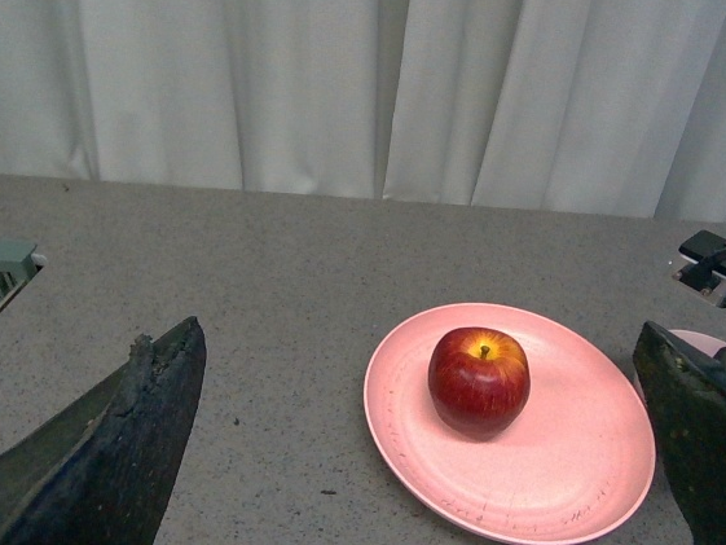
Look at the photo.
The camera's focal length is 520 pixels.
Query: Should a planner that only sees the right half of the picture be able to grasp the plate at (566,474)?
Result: yes
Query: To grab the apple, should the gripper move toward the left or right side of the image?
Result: right
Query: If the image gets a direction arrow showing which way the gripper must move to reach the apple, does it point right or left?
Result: right
